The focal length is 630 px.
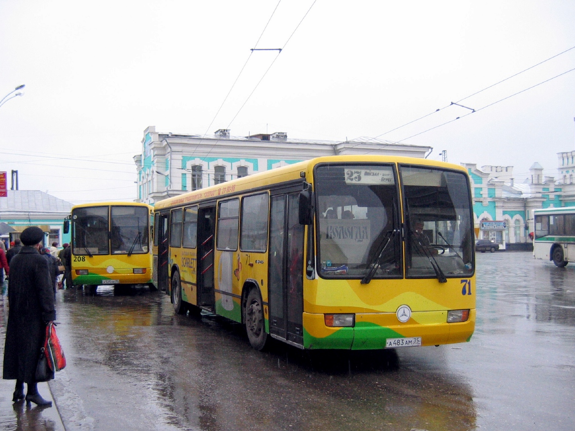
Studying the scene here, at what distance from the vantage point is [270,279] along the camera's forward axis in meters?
8.82

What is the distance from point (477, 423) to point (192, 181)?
45.4m

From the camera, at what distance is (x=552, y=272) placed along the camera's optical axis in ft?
93.7

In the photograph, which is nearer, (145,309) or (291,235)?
(291,235)

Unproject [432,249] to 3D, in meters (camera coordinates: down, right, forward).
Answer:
(0.43, 1.81, 7.92)

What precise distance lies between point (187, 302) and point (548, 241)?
79.4 feet

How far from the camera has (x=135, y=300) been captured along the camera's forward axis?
711 inches

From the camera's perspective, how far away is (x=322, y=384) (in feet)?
23.8

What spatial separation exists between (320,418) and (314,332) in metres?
1.71

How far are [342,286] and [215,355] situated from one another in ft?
8.37

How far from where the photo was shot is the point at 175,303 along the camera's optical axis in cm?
1430

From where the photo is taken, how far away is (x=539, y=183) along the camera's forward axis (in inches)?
2967

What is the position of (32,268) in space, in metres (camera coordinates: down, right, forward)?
(0.52, -2.48, 6.09)

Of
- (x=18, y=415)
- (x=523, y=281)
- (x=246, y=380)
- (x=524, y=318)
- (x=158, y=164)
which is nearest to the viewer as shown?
(x=18, y=415)

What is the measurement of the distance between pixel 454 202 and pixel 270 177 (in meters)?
2.64

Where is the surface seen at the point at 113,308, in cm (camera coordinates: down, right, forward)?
(234, -440, 1581)

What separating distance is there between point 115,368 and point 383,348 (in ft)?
11.3

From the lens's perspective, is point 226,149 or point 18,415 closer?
point 18,415

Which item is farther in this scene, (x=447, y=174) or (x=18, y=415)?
(x=447, y=174)

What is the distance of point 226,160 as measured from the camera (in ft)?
167

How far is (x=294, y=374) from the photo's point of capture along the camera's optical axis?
7807 mm

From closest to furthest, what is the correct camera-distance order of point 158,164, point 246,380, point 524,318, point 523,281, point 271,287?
point 246,380
point 271,287
point 524,318
point 523,281
point 158,164

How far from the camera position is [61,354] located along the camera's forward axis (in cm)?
623
